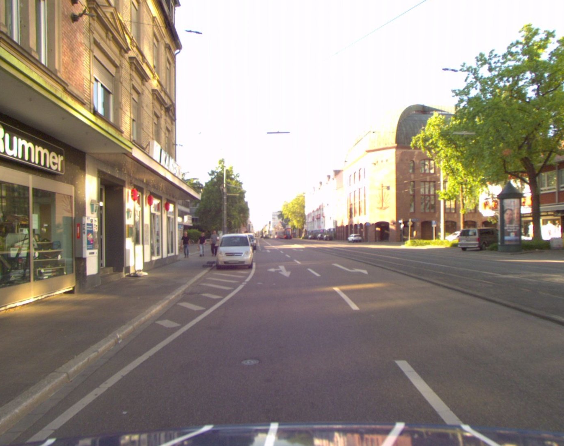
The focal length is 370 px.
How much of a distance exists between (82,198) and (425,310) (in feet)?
28.9

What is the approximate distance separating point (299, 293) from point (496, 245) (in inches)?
1032

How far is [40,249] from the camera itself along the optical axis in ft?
28.5

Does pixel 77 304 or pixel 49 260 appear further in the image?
pixel 49 260

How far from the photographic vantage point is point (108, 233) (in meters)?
12.7

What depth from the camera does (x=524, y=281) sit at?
36.5ft

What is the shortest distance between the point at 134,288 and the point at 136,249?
2.47 metres

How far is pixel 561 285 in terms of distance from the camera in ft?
33.8

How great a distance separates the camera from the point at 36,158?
24.3 ft

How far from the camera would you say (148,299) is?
9.31 metres

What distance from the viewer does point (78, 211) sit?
9.44 metres

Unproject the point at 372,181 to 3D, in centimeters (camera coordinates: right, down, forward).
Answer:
(1571, -711, 6591)

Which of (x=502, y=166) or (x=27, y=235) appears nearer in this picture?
(x=27, y=235)

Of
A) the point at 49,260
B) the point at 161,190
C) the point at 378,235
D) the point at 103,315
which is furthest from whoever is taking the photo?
the point at 378,235

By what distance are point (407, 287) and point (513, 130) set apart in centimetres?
2367

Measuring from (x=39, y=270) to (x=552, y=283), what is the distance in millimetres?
13891

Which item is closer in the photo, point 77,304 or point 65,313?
point 65,313

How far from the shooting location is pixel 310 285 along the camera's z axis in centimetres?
1167

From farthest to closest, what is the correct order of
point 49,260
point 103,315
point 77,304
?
point 49,260 → point 77,304 → point 103,315

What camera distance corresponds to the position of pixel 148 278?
44.5ft

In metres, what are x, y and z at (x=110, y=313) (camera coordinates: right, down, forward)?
(-3.57, 1.89, 7.58)

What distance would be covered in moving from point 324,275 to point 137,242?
7488 millimetres

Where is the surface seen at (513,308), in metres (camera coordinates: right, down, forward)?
(4.55, 1.69, 7.38)
